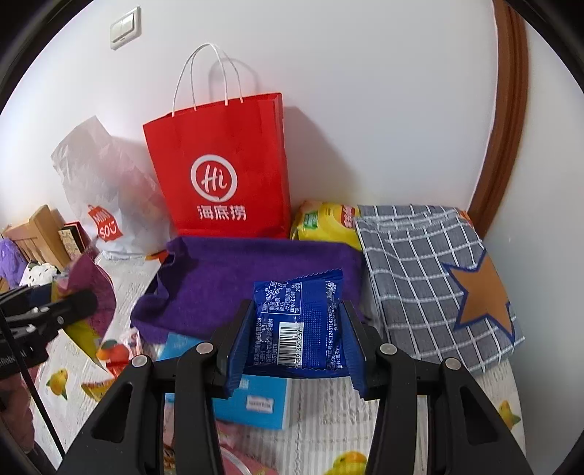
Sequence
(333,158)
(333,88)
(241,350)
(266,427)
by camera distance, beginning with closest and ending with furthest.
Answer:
(241,350)
(266,427)
(333,88)
(333,158)

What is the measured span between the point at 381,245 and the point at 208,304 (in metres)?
0.289

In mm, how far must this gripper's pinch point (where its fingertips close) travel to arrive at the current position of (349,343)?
49

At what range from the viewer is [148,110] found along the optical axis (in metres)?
0.325

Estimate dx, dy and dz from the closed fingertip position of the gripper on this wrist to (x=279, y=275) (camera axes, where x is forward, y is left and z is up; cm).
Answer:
(23.8, 2.9, -0.7)

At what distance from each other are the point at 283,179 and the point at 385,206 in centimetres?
21.1

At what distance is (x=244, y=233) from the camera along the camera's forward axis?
393 millimetres

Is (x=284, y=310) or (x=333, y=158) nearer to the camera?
(x=284, y=310)

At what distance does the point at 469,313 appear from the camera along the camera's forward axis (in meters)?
0.264

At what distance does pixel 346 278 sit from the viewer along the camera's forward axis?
1.075ft

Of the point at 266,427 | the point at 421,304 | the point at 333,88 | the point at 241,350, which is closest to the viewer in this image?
the point at 241,350

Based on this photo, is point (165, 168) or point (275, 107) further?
point (165, 168)

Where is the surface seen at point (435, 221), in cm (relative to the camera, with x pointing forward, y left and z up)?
(37.3, -26.8, 5.1)

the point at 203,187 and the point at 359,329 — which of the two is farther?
the point at 203,187

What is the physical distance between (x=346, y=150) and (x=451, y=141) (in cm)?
23.4

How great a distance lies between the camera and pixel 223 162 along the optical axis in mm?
306

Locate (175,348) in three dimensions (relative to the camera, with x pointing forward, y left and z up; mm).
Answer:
(210, 137, -113)

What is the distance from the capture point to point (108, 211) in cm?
31.6

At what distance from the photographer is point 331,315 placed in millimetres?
105

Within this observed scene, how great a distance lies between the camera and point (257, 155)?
11.64 inches

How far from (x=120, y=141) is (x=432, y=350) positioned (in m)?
0.711

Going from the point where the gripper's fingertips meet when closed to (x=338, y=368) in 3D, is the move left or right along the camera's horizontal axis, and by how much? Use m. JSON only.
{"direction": "right", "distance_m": 0.018}

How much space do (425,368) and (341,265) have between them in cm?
29.3

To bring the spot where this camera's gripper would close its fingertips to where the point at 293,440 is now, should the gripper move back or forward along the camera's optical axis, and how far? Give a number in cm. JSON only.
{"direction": "forward", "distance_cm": 5.3}

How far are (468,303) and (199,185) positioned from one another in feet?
1.571

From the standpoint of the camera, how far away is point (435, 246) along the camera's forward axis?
1.170 feet

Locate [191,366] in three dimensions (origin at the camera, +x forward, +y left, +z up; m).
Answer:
(0.062, 0.035, -0.039)
